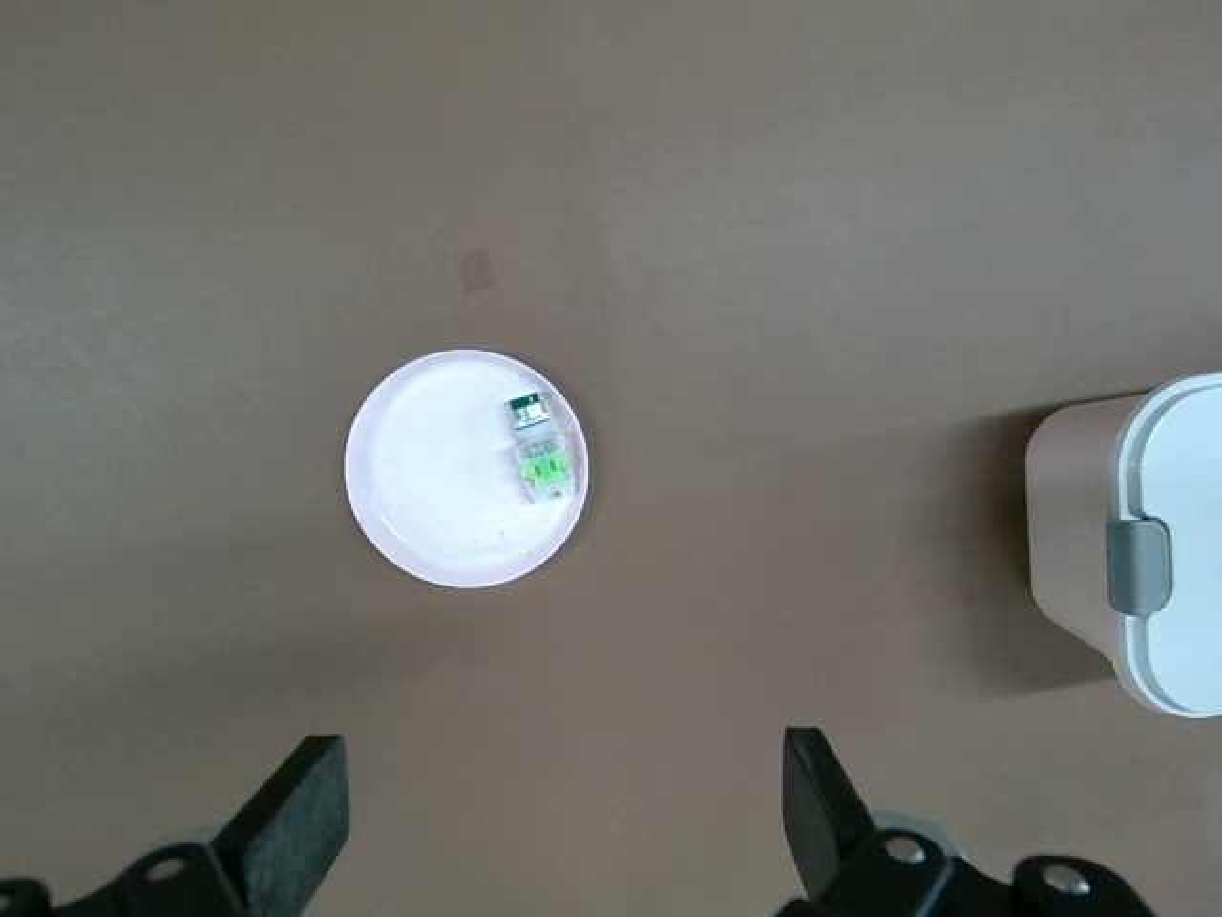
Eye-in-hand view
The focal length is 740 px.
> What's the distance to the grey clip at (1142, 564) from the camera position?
48.7 cm
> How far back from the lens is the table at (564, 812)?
62.7 cm
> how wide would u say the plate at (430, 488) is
18.7 cm
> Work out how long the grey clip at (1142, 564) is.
6.6 cm
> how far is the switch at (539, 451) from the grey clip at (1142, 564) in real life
42.1 cm
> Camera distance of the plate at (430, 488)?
57.9 cm
